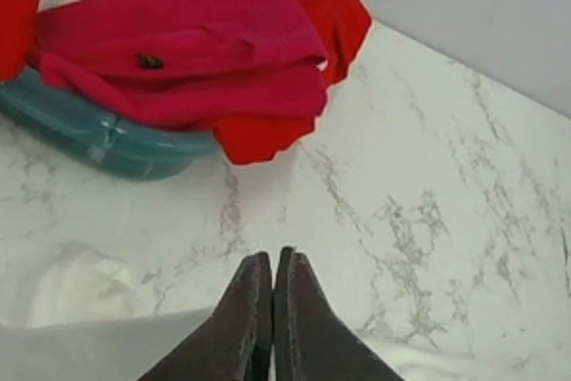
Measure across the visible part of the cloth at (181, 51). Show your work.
Real size ≈ 19.7 cm
Opposite edges: (37, 65), (318, 39)
Size in the image = sqrt((318 - 37)^2 + (65 - 39)^2) = 282 px
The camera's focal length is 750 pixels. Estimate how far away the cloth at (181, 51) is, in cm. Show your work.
Depth = focal length * real size / size in the image = 750 * 19.7 / 282 = 52.4 cm
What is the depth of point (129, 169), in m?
0.556
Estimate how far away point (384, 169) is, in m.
0.693
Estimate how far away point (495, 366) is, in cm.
60.4
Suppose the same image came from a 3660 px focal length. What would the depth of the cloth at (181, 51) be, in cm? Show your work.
Depth = focal length * real size / size in the image = 3660 * 19.7 / 282 = 255.7 cm
